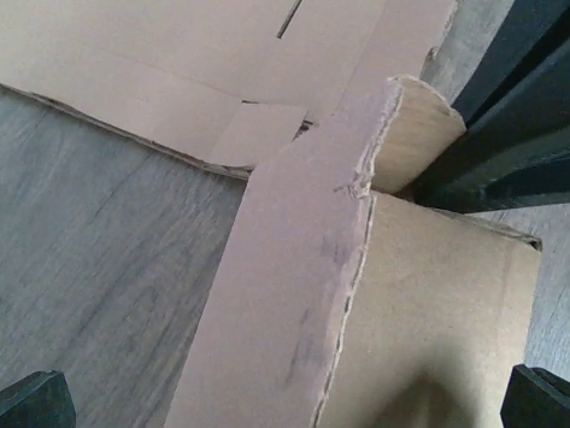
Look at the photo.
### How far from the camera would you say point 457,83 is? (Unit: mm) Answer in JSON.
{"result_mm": 347}

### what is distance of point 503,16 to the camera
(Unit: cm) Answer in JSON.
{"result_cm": 36.6}

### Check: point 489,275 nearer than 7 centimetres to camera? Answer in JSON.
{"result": false}

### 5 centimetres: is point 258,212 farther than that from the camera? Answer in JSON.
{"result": true}

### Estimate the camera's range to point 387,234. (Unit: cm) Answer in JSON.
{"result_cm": 11.4}

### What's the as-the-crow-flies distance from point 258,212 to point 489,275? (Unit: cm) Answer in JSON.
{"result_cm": 6.0}

